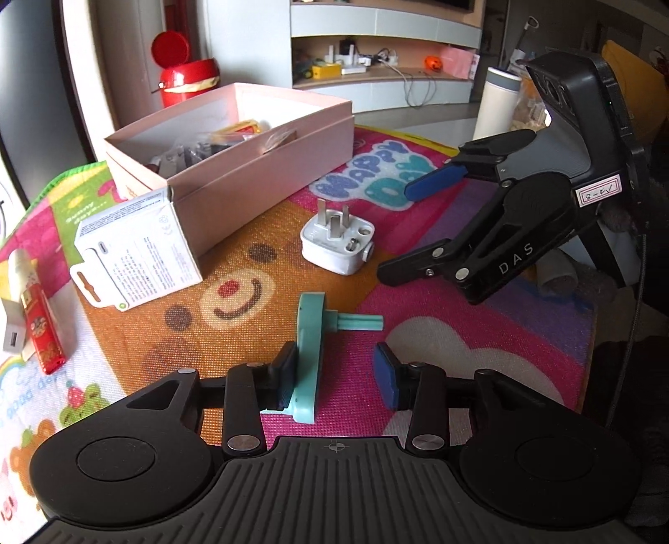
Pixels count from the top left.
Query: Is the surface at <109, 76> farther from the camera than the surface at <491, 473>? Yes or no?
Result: Yes
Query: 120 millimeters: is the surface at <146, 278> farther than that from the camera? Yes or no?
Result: Yes
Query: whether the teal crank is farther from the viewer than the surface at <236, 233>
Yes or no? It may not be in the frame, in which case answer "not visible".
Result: No
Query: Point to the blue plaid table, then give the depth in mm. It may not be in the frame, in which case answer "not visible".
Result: not visible
